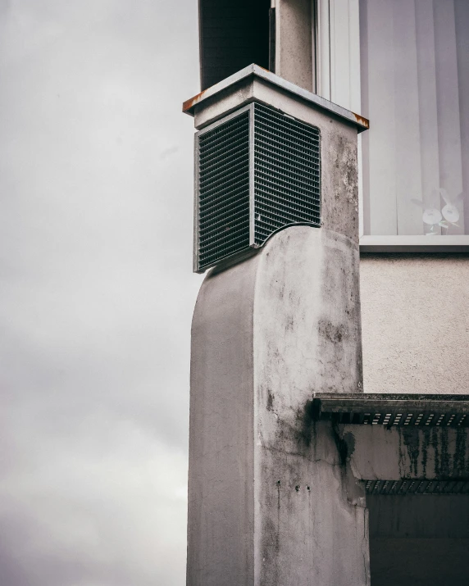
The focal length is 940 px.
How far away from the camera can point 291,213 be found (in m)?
8.73

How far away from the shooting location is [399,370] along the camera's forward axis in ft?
30.8

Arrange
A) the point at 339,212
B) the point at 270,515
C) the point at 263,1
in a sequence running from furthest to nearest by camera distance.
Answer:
the point at 263,1
the point at 339,212
the point at 270,515

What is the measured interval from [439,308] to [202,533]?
3.45 meters

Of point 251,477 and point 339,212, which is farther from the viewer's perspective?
point 339,212

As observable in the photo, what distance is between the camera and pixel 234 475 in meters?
7.74

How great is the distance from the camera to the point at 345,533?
26.2ft

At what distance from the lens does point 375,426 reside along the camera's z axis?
8266mm

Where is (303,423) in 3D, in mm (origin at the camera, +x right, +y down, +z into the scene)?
(595, 1119, 8070)

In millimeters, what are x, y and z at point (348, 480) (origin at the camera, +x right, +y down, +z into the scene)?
(992, 1628, 8148)

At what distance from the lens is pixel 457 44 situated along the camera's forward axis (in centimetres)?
1057

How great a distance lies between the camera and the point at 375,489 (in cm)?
838

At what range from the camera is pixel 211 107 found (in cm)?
916

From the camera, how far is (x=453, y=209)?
10.1m

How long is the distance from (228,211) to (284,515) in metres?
2.83

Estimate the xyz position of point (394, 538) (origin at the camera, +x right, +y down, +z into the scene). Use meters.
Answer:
(1.63, 2.50, 9.54)

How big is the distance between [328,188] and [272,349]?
76.0 inches

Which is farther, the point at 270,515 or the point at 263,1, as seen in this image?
the point at 263,1

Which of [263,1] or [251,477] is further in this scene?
[263,1]

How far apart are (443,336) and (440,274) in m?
0.67

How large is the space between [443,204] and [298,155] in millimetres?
2020

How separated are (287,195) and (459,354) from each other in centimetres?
243

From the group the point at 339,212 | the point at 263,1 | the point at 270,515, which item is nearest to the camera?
the point at 270,515
